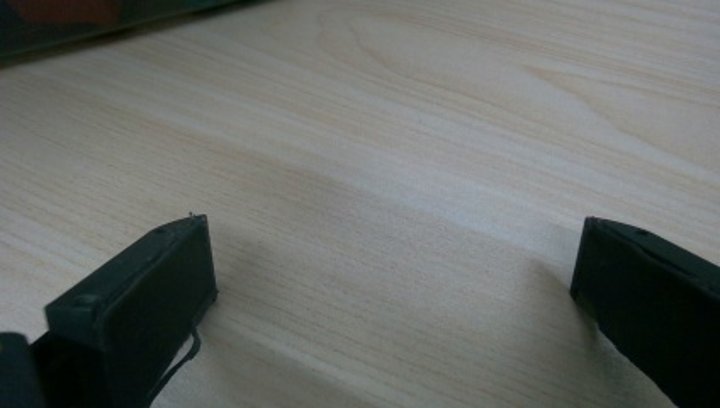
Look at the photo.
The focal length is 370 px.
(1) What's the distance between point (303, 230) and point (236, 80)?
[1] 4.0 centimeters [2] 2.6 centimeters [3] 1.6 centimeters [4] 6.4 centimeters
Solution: 4
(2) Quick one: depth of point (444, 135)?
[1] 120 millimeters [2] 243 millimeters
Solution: 1
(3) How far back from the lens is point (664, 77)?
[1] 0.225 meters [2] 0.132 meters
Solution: 2
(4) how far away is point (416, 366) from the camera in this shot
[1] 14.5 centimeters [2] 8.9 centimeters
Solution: 2
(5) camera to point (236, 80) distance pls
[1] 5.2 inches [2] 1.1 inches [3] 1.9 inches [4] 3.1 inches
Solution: 1
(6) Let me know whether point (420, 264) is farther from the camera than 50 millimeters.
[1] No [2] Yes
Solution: 2
